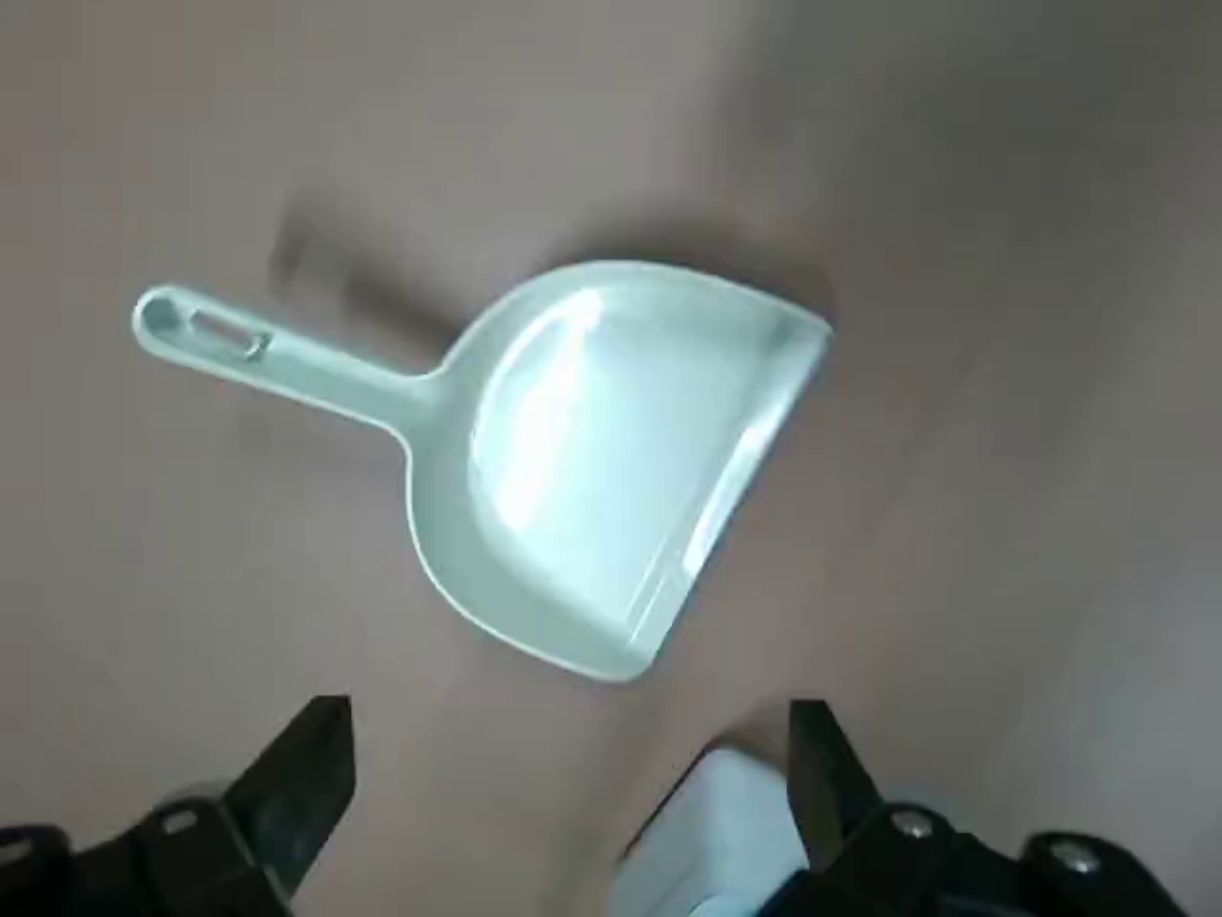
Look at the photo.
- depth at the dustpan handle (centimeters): 33.2
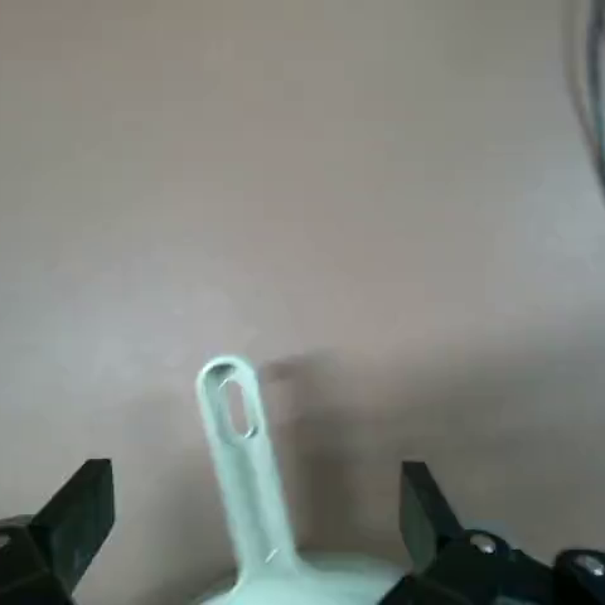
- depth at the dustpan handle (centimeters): 29.0
